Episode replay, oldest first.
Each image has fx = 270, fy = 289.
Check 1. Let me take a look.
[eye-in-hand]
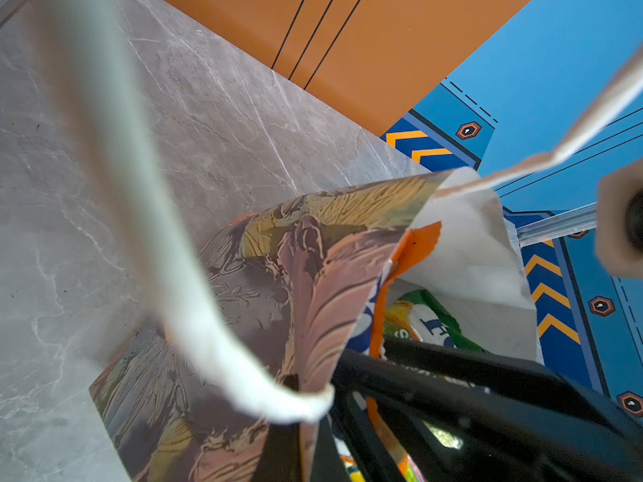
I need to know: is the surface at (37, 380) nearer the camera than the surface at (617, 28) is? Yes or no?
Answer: yes
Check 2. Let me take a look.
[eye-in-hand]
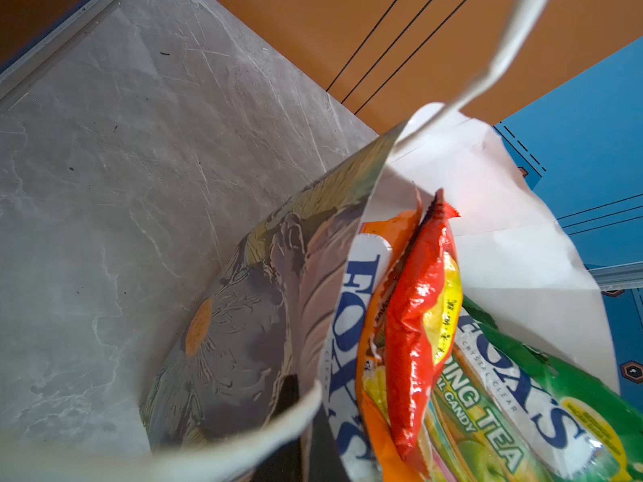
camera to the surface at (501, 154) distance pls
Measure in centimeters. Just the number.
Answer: 14.2
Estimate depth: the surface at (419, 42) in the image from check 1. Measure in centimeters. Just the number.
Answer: 46.1
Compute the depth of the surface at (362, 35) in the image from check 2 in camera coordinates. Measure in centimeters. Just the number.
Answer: 44.4
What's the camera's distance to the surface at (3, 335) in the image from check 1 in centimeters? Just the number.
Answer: 21.5
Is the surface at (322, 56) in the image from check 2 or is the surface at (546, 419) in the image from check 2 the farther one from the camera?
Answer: surface at (322, 56) in the image from check 2
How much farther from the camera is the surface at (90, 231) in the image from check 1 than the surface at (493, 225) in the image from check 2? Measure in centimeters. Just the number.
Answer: 10.0
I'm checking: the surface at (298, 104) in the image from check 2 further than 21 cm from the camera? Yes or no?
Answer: yes
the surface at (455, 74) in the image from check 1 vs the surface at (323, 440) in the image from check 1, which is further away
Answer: surface at (455, 74) in the image from check 1
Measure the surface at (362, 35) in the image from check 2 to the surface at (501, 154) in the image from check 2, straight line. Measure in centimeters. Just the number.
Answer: 40.9
